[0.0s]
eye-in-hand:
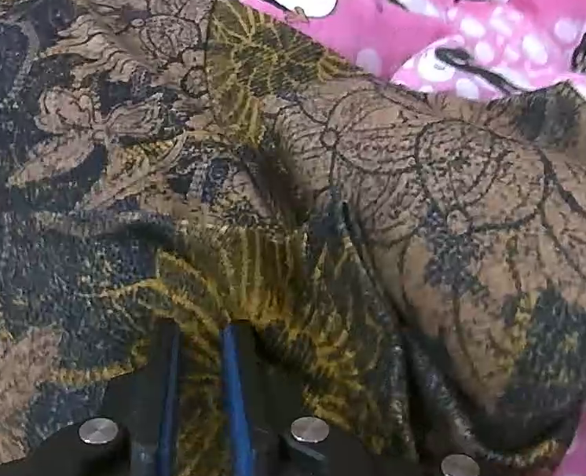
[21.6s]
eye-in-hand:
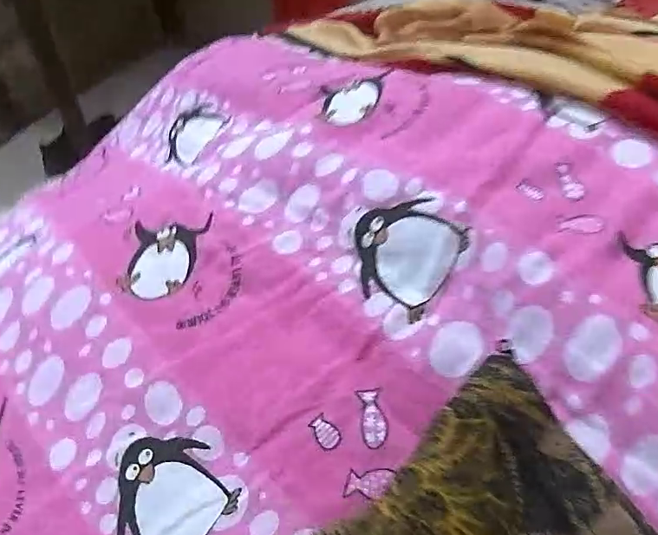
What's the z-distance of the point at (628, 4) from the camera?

0.539 m

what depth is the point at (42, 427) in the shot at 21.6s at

0.199 m

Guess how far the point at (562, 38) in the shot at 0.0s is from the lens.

0.281 m

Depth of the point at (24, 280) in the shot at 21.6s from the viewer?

0.247 m

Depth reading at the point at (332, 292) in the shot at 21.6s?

0.223 m

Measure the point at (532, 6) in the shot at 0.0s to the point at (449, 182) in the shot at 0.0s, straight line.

0.269 m

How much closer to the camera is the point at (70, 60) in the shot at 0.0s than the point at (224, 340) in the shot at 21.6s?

0.065 m

